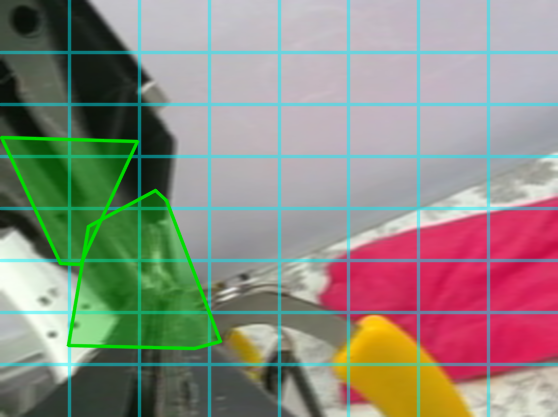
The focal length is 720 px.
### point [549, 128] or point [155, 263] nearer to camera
Point [155, 263]

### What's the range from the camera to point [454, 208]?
0.827 m

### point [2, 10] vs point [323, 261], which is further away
Point [323, 261]

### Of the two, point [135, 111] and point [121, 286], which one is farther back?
Point [135, 111]

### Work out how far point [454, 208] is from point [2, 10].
0.700 m

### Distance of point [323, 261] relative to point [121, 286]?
0.644 m

